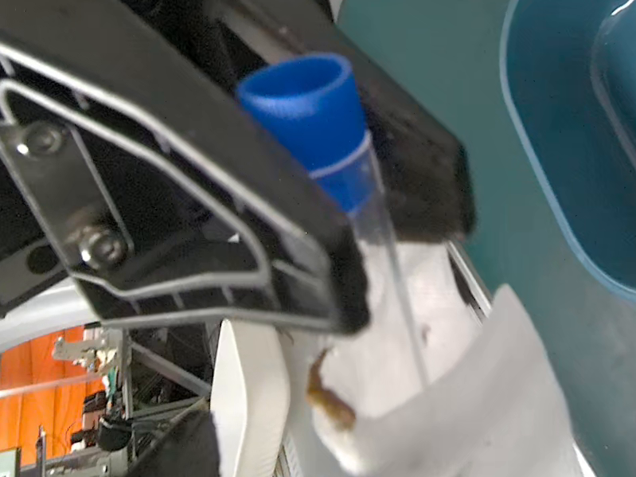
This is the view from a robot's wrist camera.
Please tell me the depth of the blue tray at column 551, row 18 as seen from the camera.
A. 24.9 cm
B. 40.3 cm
A
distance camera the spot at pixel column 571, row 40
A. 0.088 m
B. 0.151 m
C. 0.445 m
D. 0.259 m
D
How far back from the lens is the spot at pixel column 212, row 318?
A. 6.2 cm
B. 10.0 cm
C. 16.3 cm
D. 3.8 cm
B
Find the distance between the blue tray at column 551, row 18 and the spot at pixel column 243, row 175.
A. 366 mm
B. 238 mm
B
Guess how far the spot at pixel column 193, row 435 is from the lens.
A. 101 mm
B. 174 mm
A
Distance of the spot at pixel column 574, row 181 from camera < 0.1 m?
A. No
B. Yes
A
